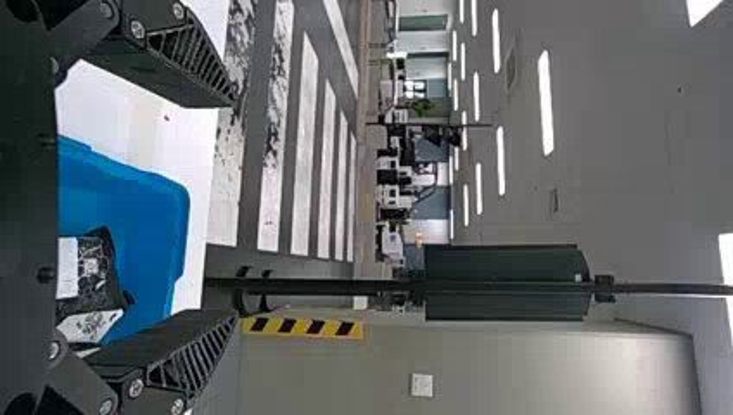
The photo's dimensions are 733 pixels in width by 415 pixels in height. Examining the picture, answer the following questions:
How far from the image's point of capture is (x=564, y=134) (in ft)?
13.30

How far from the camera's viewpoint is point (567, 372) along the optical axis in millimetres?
2160

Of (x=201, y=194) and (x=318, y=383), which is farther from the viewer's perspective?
(x=318, y=383)

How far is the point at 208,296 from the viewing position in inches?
82.38

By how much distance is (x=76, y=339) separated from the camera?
386 millimetres

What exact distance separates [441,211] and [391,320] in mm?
7364

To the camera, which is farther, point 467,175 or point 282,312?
point 467,175

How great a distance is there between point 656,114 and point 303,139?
2.89m

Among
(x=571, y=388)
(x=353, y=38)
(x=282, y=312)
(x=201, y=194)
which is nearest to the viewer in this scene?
(x=201, y=194)

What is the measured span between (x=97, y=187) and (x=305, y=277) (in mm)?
3530

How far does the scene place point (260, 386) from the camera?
7.746 ft

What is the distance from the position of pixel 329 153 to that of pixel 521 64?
327.5 cm

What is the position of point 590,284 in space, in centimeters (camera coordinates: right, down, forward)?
(90.1, 32.5, 154.0)

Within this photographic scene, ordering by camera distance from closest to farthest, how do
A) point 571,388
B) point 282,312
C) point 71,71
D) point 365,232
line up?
point 71,71, point 571,388, point 282,312, point 365,232

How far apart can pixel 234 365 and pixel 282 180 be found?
149.5 centimetres

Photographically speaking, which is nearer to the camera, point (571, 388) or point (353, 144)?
point (571, 388)

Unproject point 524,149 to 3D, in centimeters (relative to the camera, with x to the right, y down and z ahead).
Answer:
(223.2, -82.5, 548.7)

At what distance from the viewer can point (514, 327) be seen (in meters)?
2.34

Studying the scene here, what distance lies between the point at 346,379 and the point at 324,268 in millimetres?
2367

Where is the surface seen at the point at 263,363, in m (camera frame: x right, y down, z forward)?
(-0.694, 1.011, 2.387)

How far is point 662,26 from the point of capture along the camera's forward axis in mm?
2463

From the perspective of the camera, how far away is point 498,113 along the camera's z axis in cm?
694.6

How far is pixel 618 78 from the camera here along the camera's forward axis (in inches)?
117.75
